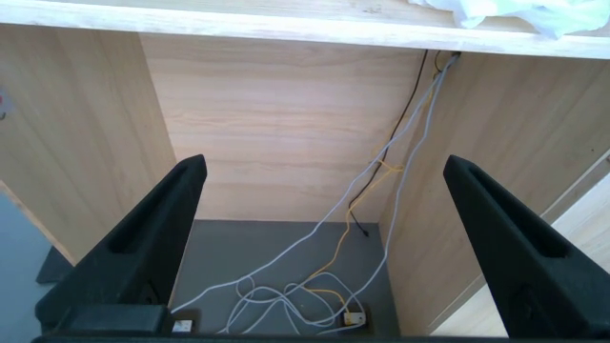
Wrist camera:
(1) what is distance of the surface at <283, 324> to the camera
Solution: 104.8 cm
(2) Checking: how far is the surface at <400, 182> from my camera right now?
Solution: 108.2 cm
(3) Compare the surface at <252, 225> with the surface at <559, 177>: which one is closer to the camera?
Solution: The surface at <559, 177>
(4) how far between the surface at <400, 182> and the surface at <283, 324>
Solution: 59.4 cm
